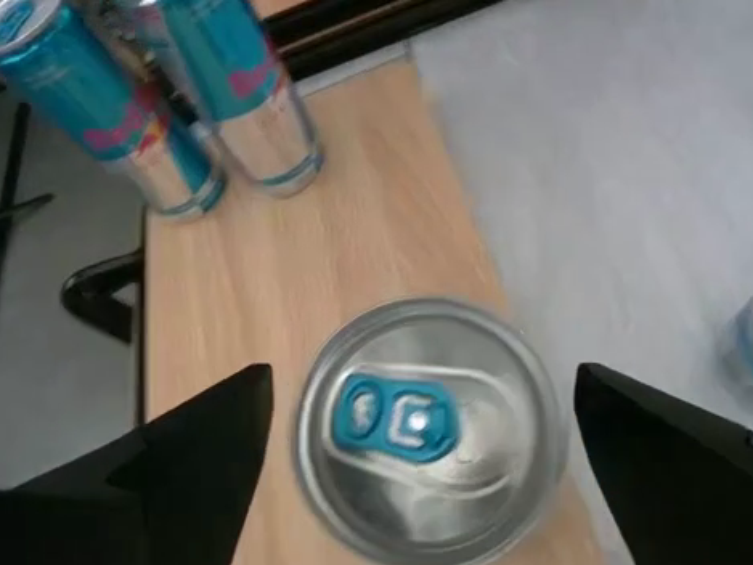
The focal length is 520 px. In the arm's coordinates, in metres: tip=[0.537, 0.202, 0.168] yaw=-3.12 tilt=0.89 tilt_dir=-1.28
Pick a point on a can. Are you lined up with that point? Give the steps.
Can: pixel (32, 40)
Going straight down, the gripper lands at: (418, 384)
Error right in the image ≈ -0.147 m
Error up in the image ≈ 0.154 m
Image right, in the arm's axes = (cos(yaw), sin(yaw)) = (cos(-3.12), sin(-3.12)) = (-1.000, -0.022)
Image up, in the arm's axes = (-sin(yaw), cos(yaw)) = (0.022, -1.000)
Move = error right × image right + error up × image up = -0.147 × (-1.000, -0.022) + 0.154 × (0.022, -1.000) = (0.150, -0.151) m
New position = tip + move = (0.537, 0.202) + (0.150, -0.151) = (0.687, 0.051) m
Length of the move = √(0.150² + (-0.151)²) = 0.213 m
Lined up (within 0.02 m)? 0.213 ≥ 0.02, so no
